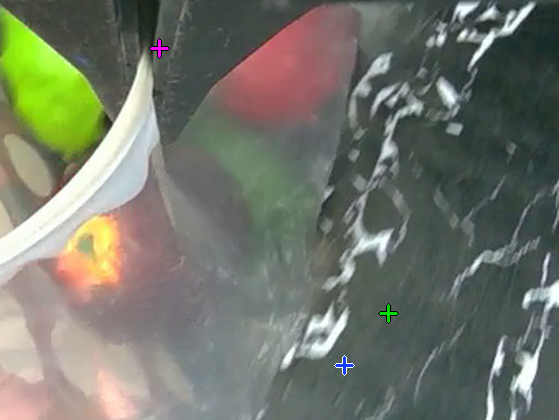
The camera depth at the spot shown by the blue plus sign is 14.3 inches.
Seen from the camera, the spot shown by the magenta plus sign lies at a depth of 3.7 inches.
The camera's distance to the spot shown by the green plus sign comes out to 14.1 inches.
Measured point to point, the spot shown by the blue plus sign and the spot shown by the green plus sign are 1.4 inches apart.
